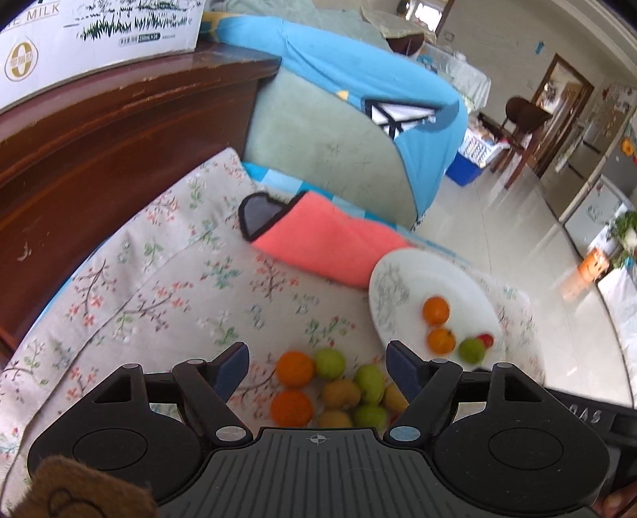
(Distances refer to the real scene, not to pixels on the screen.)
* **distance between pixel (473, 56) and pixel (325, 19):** 385.1 cm
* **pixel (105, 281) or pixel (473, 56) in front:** pixel (105, 281)
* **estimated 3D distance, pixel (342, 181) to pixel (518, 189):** 275.1 cm
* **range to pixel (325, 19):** 79.3 cm
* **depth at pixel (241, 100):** 35.4 cm
